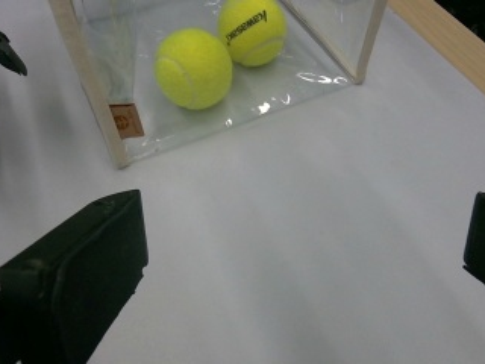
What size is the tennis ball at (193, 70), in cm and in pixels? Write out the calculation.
True size ≈ 6.3 cm
Endpoints: (193, 29), (193, 108)
Size in the image = 108 − 29 = 79 px
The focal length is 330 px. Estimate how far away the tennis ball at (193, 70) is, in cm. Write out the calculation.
Depth = focal length × true size / size in the image = 330 × 6.3 / 79 = 26.3 cm
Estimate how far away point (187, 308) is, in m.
0.226
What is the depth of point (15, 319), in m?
0.054
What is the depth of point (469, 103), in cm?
33.7
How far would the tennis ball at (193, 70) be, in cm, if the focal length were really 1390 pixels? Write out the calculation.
Depth = focal length × true size / size in the image = 1390 × 6.3 / 79 = 110.8 cm
